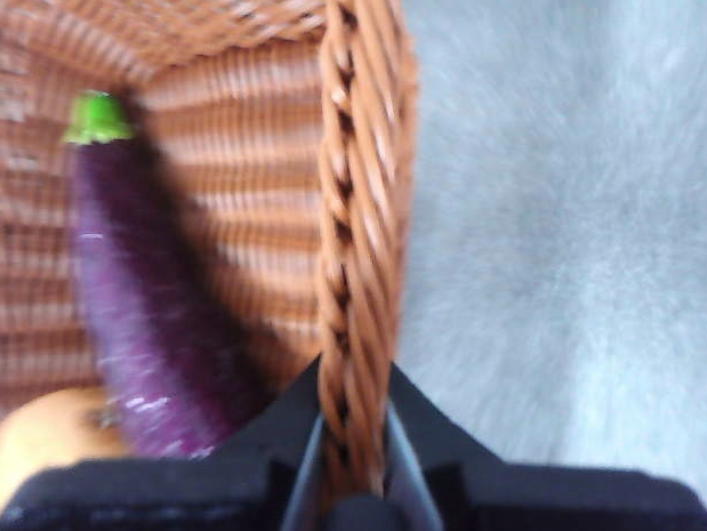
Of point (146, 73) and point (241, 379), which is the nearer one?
point (241, 379)

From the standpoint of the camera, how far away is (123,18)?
7.67 inches

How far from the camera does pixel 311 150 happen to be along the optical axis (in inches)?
7.26

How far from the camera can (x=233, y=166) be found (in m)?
0.201

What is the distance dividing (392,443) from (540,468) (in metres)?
0.033

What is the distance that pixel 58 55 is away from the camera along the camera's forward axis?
0.700ft

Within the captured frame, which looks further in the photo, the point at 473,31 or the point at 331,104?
the point at 473,31

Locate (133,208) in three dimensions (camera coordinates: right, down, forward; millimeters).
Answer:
(-87, -22, 204)

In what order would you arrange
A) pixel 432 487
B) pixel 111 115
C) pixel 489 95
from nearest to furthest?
pixel 432 487 → pixel 489 95 → pixel 111 115

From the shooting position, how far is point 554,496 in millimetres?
60

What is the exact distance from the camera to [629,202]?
7.12 inches

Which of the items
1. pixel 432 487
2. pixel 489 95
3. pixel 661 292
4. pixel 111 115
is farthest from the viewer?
pixel 111 115

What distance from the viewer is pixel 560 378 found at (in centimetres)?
18.6

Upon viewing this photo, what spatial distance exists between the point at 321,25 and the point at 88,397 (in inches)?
6.07

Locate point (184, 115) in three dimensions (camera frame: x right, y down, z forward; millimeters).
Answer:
(-70, -62, 216)

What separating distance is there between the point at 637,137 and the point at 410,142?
0.402ft

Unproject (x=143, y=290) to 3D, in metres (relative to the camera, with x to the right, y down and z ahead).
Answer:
(-0.073, 0.009, 0.180)

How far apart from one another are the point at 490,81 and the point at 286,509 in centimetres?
17.8

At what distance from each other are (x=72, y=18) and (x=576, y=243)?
0.684 ft

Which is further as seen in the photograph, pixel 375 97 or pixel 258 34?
pixel 258 34

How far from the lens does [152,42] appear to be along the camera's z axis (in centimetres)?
20.4

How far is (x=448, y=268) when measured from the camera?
204 mm

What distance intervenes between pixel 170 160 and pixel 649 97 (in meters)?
0.185
